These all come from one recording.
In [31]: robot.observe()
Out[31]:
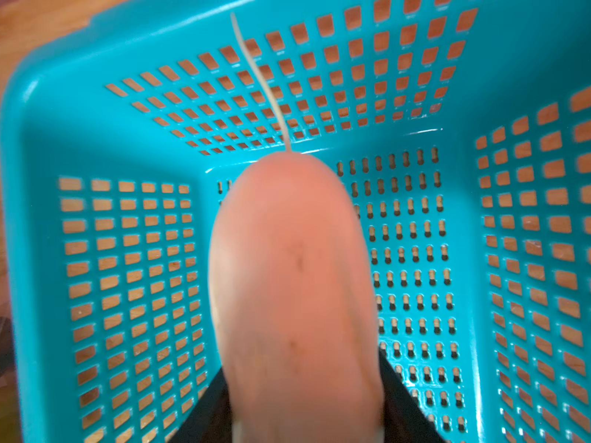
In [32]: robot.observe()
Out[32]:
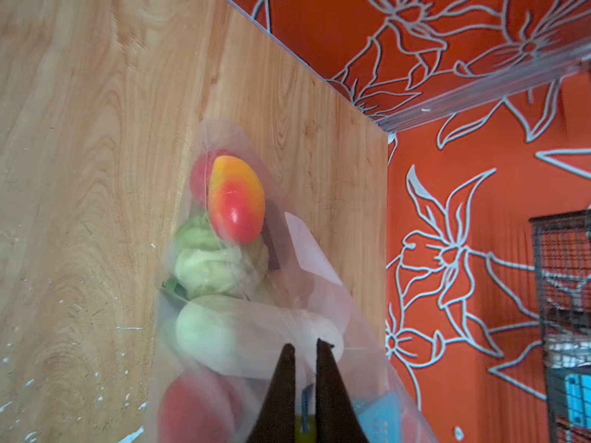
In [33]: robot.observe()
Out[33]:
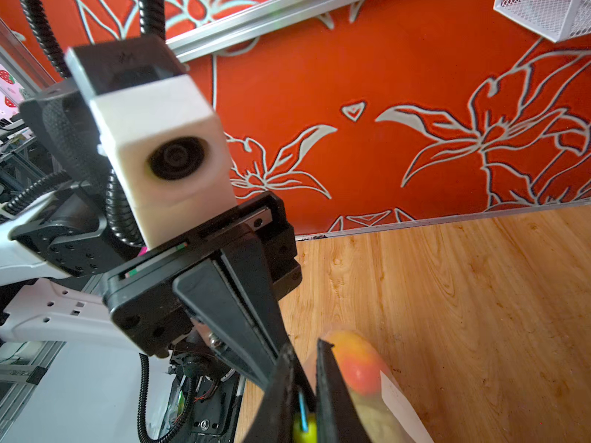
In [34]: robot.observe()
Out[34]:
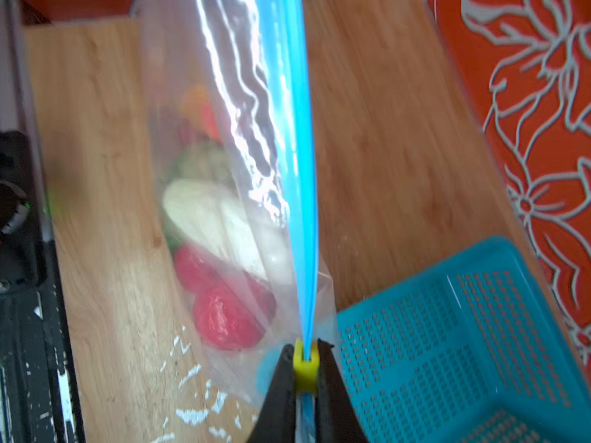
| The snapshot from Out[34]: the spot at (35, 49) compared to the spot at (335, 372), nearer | The spot at (335, 372) |
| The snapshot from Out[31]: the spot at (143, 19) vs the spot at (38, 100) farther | The spot at (38, 100) |
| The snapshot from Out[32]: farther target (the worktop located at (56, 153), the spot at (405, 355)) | The spot at (405, 355) |
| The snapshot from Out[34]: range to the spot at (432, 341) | 377 mm |
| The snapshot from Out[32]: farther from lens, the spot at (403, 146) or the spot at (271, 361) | The spot at (403, 146) |
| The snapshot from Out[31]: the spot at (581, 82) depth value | 82 mm |
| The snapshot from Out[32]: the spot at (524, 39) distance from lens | 400 mm |
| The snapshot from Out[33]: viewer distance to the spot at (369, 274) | 511 mm |
